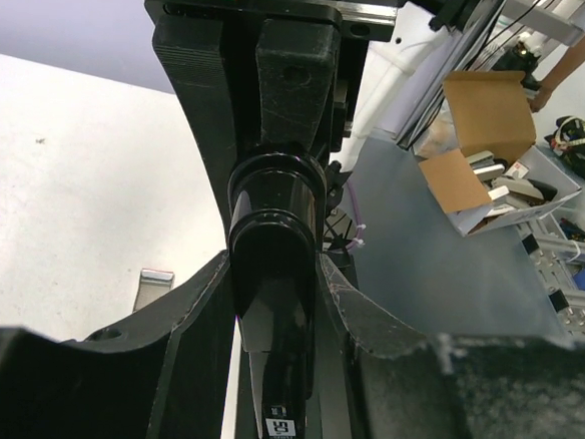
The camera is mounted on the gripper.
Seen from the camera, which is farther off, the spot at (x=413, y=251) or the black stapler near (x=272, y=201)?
spot at (x=413, y=251)
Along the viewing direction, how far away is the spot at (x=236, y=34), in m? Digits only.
0.120
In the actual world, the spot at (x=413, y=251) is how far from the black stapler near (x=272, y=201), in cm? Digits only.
56.4
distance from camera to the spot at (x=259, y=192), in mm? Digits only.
135
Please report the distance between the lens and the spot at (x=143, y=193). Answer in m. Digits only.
0.556
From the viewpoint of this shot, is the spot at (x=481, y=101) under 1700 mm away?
Yes
